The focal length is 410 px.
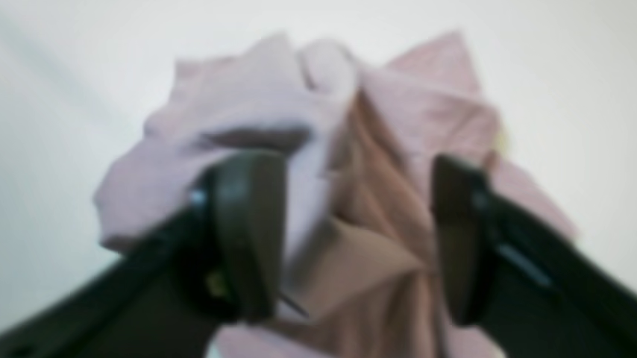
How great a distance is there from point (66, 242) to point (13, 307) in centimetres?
4.9

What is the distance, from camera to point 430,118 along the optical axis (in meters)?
0.24

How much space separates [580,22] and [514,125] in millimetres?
102

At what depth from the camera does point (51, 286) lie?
26.8 centimetres

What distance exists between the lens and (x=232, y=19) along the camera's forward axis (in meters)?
0.32

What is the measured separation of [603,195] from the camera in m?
0.26

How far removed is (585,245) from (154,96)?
0.31m

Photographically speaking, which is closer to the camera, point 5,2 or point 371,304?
point 371,304

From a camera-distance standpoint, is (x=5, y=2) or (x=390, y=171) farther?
(x=5, y=2)

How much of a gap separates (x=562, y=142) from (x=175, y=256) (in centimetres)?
27.8

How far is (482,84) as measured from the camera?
0.29 m

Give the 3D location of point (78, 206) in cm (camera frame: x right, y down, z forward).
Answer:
(-15.6, 1.9, 28.4)

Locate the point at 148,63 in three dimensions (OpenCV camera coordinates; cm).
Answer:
(-12.1, -8.1, 31.3)

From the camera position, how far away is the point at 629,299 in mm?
58

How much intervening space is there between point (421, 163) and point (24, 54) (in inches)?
11.68

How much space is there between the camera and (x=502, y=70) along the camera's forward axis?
290 mm

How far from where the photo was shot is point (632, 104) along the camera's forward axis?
0.28 meters

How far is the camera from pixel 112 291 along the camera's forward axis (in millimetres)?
70

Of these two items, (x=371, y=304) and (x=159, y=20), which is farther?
(x=159, y=20)

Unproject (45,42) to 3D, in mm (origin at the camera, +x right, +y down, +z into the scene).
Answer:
(-197, -98, 325)

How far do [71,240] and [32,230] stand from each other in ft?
0.09
